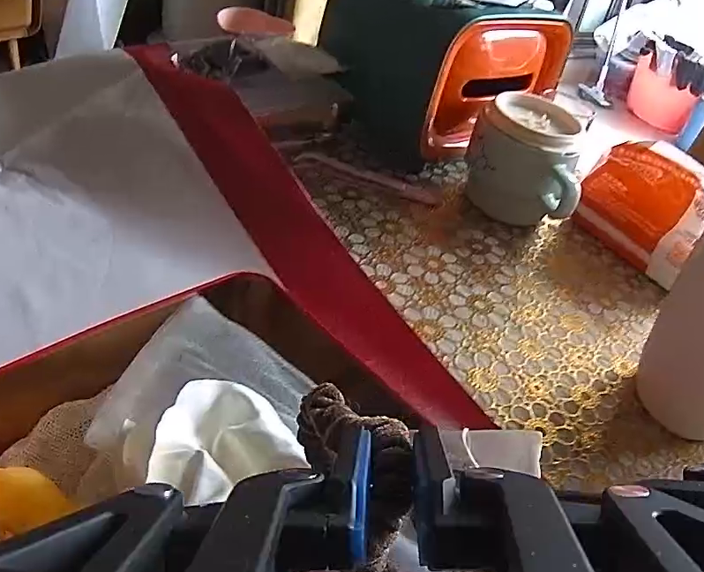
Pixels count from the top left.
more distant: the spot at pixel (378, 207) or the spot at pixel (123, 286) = spot at pixel (378, 207)
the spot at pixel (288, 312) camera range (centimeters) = 28.7
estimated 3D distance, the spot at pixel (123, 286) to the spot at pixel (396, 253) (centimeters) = 17.5
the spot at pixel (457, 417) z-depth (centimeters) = 32.5
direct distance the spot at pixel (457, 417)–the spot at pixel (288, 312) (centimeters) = 10.4
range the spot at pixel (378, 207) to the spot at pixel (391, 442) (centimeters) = 34.8
